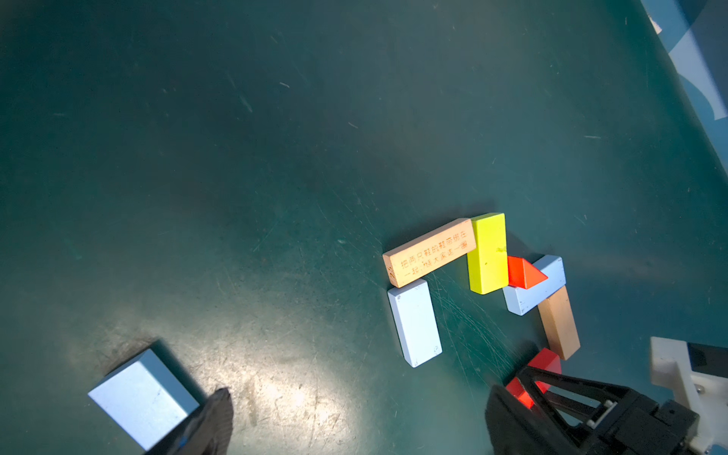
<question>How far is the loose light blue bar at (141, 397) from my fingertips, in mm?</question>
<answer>Approximately 141 mm.</answer>
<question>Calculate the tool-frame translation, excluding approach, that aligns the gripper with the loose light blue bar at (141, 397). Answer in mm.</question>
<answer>Left by 127 mm; down by 56 mm.</answer>
